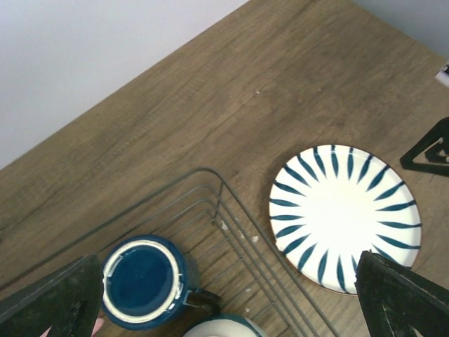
Would the mug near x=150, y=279 survive a crop that discards everything to the left of the gripper?
Options: no | yes
Answer:
no
If this photo were printed as a transparency, would the mug appear on the left or right when viewed face-up?
Options: left | right
Answer:
left
